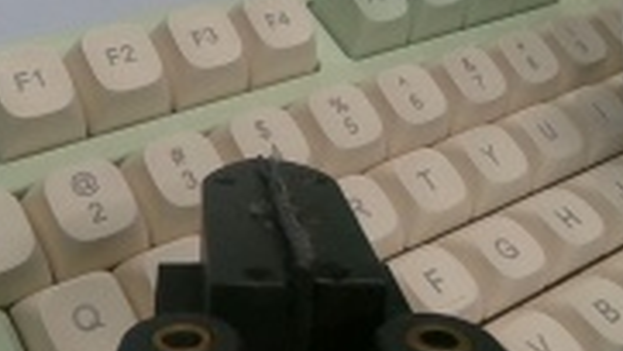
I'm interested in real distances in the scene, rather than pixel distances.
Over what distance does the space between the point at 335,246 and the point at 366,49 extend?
0.103 m

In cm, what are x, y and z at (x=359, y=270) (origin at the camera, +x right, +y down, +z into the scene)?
(0.5, 1.0, 7.9)

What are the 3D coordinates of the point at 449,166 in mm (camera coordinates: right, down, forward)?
(27, -2, 159)

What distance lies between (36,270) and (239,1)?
7.7 cm

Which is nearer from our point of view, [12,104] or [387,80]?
[12,104]

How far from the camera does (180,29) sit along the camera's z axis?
150 millimetres

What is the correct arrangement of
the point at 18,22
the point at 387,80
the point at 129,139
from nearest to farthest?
the point at 129,139, the point at 387,80, the point at 18,22

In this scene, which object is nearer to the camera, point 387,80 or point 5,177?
point 5,177

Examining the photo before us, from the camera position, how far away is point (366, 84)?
16.6 centimetres

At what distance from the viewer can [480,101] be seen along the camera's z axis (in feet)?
0.569

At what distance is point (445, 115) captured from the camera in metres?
0.168

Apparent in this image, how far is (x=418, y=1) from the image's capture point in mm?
187

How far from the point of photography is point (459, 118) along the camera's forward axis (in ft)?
0.567

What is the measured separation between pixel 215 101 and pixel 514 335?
0.073 metres

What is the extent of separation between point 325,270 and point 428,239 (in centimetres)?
7.8

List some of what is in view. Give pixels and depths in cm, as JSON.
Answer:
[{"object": "keys", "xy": [111, 60], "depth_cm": 14.0}]

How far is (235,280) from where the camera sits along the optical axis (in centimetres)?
7.7

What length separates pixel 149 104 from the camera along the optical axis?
144mm
